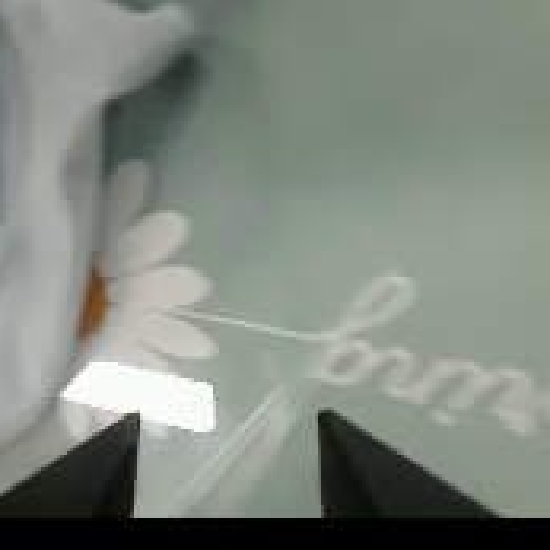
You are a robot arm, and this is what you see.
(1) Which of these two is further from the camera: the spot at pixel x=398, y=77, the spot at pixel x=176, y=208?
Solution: spot at pixel x=176, y=208
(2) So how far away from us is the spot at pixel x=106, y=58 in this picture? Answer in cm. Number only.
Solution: 22.1
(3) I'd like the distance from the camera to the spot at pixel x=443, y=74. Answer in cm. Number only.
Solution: 18.9
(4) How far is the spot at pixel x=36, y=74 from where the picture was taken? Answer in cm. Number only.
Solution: 22.9
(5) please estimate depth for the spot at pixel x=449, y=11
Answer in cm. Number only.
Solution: 18.4
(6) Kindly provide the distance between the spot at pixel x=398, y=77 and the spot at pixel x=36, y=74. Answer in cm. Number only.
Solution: 11.4
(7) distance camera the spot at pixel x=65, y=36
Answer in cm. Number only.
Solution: 22.2
